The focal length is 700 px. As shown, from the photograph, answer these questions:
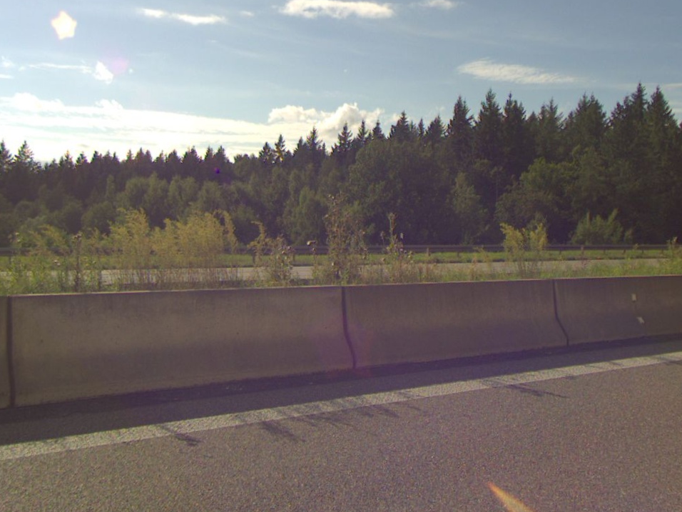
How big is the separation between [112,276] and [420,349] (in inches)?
140

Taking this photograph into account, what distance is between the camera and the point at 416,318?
839 centimetres

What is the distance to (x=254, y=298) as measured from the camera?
7.11 meters

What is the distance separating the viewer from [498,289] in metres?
9.24

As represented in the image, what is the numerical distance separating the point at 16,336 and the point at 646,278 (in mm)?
9194

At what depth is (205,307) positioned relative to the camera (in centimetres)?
677

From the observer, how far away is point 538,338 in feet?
30.8

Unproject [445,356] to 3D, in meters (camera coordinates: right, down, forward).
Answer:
(1.17, 1.11, 8.32)

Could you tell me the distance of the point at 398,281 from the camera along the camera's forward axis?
8.29m

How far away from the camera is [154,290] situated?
21.2ft

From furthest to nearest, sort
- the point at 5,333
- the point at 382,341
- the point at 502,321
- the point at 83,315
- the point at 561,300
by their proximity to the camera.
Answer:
1. the point at 561,300
2. the point at 502,321
3. the point at 382,341
4. the point at 83,315
5. the point at 5,333

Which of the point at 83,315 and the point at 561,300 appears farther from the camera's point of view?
the point at 561,300

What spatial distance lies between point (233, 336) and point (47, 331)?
6.00ft

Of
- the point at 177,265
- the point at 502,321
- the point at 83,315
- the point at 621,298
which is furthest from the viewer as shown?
the point at 621,298

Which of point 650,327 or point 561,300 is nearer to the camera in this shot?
point 561,300

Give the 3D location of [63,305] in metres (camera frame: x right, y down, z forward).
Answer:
(-2.43, 0.42, 5.96)

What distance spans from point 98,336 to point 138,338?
381 millimetres

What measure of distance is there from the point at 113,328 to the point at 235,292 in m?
1.29

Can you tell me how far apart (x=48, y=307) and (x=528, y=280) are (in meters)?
6.26

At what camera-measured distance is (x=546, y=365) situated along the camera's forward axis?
305 inches

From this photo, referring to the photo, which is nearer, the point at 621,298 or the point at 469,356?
the point at 469,356

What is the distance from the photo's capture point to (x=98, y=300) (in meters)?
6.10

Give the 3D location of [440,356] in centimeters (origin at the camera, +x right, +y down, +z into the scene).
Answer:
(112, 110, 834)
